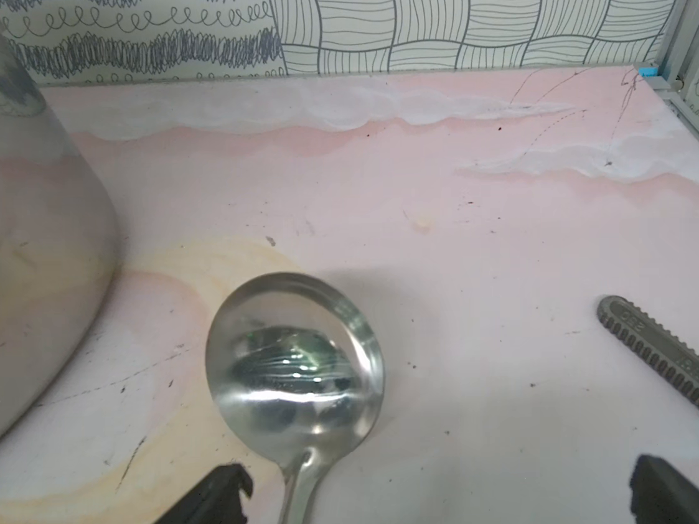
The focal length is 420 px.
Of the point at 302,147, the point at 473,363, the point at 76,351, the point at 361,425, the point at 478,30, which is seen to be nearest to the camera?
the point at 361,425

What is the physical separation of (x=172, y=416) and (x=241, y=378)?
45 mm

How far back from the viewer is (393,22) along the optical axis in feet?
1.26

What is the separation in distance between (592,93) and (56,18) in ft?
1.53

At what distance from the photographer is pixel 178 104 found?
37.3 centimetres

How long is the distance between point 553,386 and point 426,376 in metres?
0.06

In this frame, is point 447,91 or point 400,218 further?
point 447,91

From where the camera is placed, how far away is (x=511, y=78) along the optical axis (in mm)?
354

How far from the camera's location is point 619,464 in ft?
0.51

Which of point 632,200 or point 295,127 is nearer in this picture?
point 632,200

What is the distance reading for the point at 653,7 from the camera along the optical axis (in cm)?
34.9

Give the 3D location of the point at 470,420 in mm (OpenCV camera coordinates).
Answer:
(53, 64, 177)

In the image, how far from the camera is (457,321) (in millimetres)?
207

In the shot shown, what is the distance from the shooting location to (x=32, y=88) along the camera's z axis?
220 millimetres

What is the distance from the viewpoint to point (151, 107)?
0.37 meters

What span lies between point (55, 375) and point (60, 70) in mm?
335

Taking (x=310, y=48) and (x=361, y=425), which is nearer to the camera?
(x=361, y=425)

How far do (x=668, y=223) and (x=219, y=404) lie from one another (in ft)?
0.86

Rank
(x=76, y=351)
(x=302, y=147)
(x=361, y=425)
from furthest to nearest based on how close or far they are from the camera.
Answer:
(x=302, y=147), (x=76, y=351), (x=361, y=425)

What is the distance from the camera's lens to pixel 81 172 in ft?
0.81

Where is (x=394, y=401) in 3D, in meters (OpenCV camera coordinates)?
(0.022, 0.057, 0.187)

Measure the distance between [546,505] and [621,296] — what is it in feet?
0.34

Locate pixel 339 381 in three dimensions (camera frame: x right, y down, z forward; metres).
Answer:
(-0.002, 0.043, 0.170)
